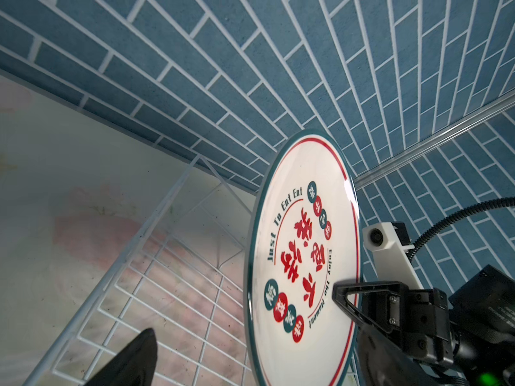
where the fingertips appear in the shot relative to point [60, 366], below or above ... above
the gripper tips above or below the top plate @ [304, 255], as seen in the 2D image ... below
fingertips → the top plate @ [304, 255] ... 9 cm
